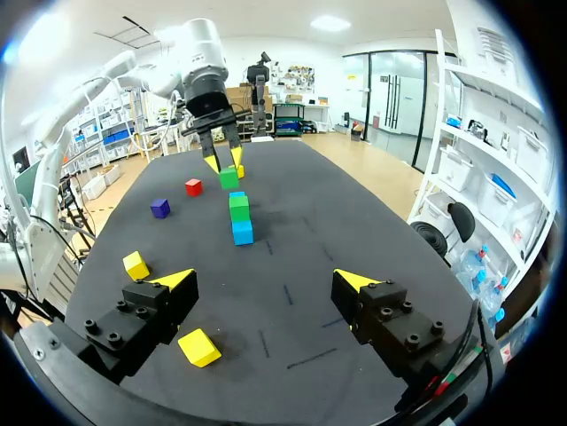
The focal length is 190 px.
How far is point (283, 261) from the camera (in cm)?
26.7
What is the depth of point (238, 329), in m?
0.179
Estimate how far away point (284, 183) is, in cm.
47.2
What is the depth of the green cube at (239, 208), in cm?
30.4
